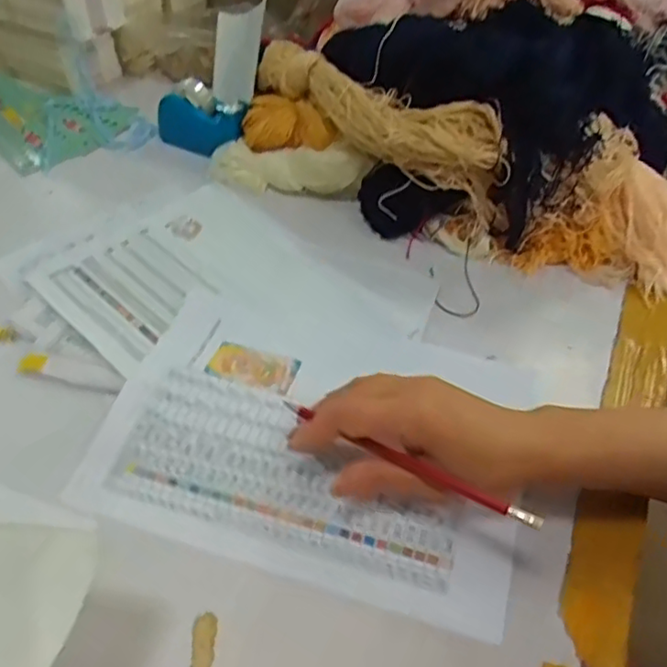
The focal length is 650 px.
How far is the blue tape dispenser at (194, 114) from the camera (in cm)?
73.8
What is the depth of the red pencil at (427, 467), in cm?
40.3
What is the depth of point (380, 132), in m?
0.61
